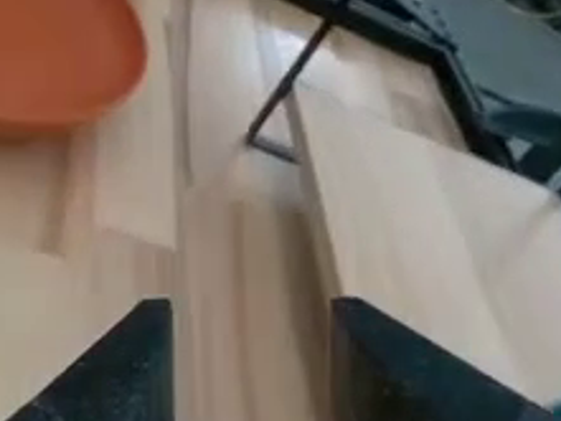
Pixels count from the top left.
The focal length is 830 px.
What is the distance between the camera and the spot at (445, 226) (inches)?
16.6 inches
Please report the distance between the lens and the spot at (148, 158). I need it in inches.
15.7 inches
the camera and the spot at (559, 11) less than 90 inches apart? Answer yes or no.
No
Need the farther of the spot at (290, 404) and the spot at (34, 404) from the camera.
The spot at (290, 404)
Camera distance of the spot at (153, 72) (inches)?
17.9 inches
